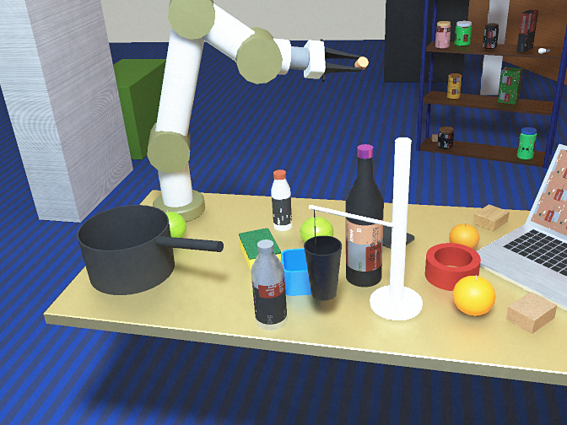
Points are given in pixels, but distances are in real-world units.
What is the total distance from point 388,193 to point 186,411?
1.545m

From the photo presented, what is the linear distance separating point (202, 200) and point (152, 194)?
20.2cm

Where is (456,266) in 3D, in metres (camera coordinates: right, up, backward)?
(0.375, -0.116, -1.320)

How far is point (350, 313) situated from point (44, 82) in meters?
1.882

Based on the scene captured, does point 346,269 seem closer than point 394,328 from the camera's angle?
No

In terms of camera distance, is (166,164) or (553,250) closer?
(553,250)

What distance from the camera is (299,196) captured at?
2954 millimetres

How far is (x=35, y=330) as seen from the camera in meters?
2.155

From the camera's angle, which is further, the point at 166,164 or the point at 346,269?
the point at 166,164

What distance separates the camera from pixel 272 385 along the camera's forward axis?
186.3 cm

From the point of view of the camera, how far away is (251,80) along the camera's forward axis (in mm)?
1377

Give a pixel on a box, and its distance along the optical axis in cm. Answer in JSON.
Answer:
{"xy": [531, 312], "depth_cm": 112.7}

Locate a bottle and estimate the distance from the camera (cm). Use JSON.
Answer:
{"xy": [364, 233], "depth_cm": 121.0}

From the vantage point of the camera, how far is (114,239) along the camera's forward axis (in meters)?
1.428

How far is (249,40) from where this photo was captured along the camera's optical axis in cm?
133.9

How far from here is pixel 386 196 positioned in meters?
2.897

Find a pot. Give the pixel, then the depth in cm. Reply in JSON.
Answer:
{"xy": [137, 260], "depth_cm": 125.9}

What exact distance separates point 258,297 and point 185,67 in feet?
1.917

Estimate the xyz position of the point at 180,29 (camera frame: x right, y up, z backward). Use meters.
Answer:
(-0.229, 0.406, -1.331)

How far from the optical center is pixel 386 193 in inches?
115.26
